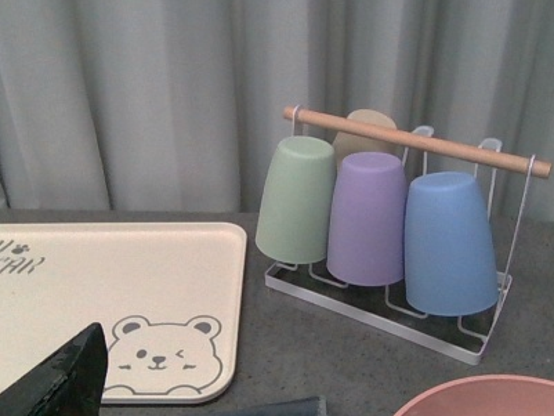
Input: depth from camera for the spot at [232, 248]
Output: 653 millimeters
Input: Which object lies further away from the lens, the spot at [485, 39] or the spot at [165, 209]?
Output: the spot at [165, 209]
Input: The spot at [525, 102] closer than 1000 millimeters to the lens? Reply YES or NO.
Output: YES
Input: Guess how far the spot at [485, 136] is from the lens.
Output: 670 millimeters
